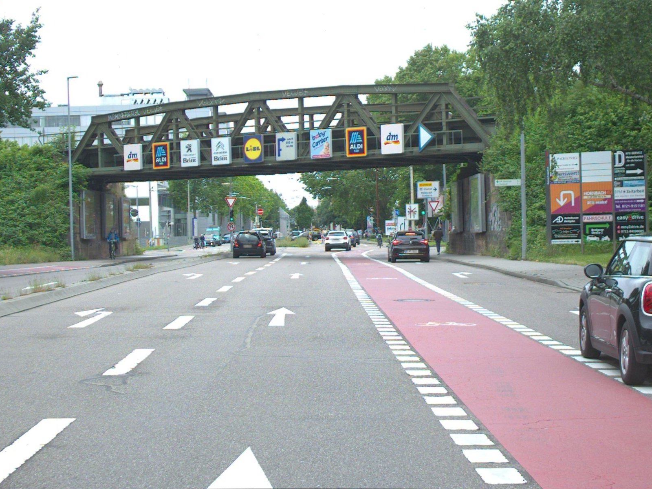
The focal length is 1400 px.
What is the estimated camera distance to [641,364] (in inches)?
496

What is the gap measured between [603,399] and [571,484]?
3985mm

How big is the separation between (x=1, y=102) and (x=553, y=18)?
25.2 metres

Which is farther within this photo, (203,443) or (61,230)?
(61,230)

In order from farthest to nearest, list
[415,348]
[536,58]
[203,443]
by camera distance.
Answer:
[536,58] → [415,348] → [203,443]

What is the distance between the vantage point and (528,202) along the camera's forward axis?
5956 centimetres

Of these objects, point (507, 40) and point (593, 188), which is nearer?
point (507, 40)

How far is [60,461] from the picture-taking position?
894cm

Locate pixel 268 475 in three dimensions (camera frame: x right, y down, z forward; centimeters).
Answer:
(-35, 141, 858)

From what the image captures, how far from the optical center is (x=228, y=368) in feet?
48.4

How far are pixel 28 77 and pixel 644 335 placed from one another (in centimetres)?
4853

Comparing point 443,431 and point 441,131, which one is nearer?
point 443,431

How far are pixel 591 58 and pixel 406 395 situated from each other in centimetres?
2460

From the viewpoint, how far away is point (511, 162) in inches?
2487

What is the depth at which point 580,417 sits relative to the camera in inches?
439

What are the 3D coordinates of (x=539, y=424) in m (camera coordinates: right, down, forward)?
(1.65, 1.37, 10.80)

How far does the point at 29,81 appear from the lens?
190 ft

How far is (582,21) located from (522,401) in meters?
25.1

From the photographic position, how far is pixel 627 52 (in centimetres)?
3686

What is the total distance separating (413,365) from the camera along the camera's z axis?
1512 centimetres

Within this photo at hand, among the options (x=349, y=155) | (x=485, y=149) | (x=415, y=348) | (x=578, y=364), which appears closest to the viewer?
(x=578, y=364)

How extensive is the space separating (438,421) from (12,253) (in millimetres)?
60767

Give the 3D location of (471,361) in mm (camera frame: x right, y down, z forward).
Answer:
(1606, 1289, 15472)
